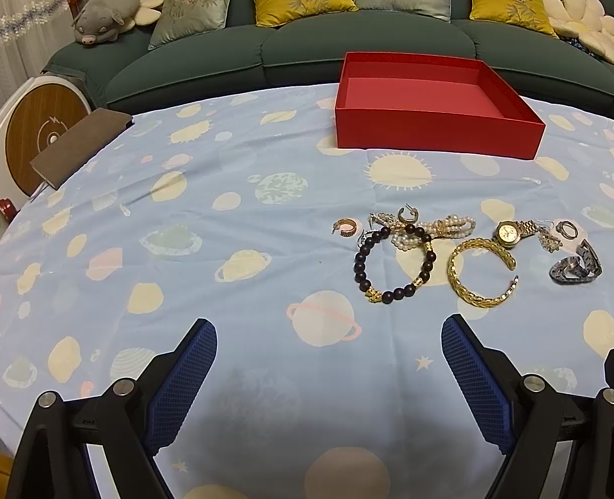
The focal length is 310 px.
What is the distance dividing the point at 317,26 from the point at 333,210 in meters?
0.95

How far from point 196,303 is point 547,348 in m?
0.26

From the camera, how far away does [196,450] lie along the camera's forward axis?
0.15 meters

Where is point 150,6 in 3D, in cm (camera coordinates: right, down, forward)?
(-84.2, -122.6, 107.0)

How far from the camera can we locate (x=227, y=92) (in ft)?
3.15

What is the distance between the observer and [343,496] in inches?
5.07

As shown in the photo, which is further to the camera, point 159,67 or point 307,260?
point 159,67

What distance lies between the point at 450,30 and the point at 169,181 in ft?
3.38

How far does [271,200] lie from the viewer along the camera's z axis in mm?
288

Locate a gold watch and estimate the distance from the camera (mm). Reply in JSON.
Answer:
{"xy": [511, 230], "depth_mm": 213}

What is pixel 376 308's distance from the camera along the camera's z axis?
20.3 centimetres

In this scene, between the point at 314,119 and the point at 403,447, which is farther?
the point at 314,119

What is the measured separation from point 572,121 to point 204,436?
2.077 ft

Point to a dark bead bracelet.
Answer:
(394,264)

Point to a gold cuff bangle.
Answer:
(479,273)

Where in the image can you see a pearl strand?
(435, 228)

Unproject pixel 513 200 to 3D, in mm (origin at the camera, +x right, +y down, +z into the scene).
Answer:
(198, -46, 246)

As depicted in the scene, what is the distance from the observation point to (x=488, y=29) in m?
0.78

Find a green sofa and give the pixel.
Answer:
(379,48)

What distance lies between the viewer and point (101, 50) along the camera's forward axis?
0.90m

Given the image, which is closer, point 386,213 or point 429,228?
point 429,228

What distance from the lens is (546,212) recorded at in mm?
231

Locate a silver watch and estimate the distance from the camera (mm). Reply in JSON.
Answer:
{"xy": [577, 264], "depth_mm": 177}
